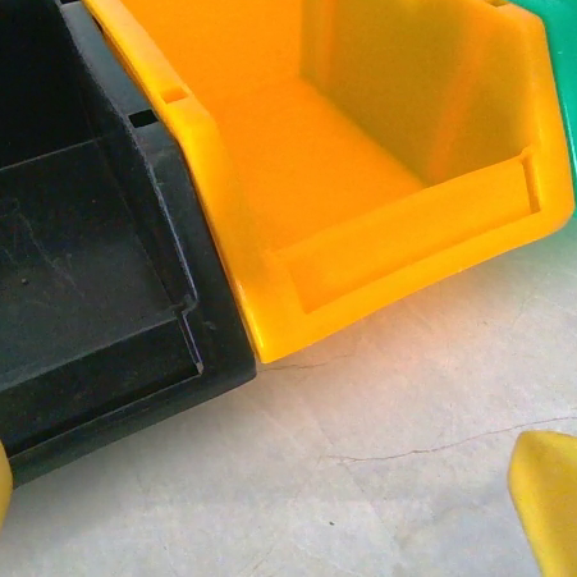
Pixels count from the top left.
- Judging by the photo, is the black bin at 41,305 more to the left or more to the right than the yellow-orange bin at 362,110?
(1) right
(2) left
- (2) left
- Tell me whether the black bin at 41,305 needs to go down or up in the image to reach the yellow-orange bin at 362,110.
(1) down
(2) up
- (2) up
